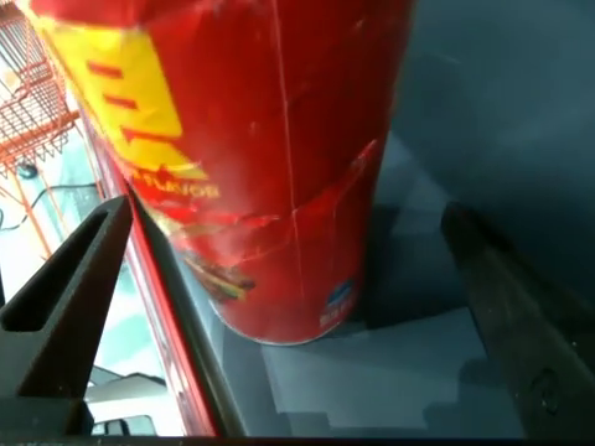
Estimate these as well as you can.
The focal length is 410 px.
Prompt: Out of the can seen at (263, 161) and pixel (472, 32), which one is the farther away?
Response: Pixel (472, 32)

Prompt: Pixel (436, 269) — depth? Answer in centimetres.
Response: 18.5 centimetres

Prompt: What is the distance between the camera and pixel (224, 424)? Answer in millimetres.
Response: 157 millimetres

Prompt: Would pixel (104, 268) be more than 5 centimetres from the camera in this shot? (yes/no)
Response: Yes

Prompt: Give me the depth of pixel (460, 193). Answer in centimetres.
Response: 20.5 centimetres

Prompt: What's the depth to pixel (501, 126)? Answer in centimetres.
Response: 22.4 centimetres

